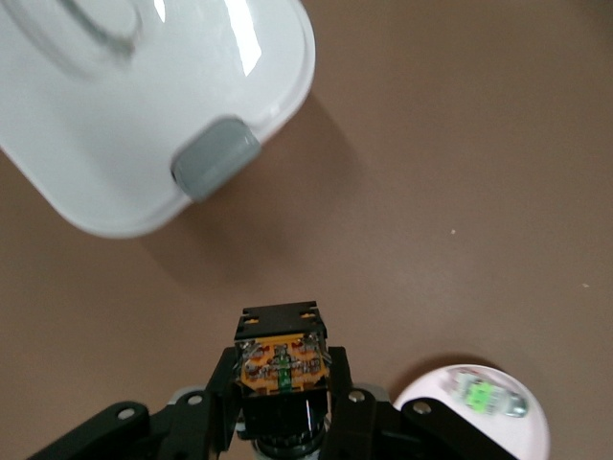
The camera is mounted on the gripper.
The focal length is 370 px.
Question: the depth at the spot at (115,354)?
(A) 801mm (B) 235mm (C) 434mm
Answer: C

Question: So how far is the spot at (591,175) from the spot at (112,59)?
(A) 492mm (B) 919mm
Answer: A

Question: camera to the spot at (112,59) distance pls
(A) 165mm (B) 263mm
Answer: B

Question: Between the spot at (307,274) and the spot at (234,384), which is further from where the shot was taken?
(A) the spot at (234,384) (B) the spot at (307,274)
Answer: B

Question: Q: distance between the spot at (115,354) and the spot at (307,274)?
(A) 117mm (B) 246mm
Answer: B

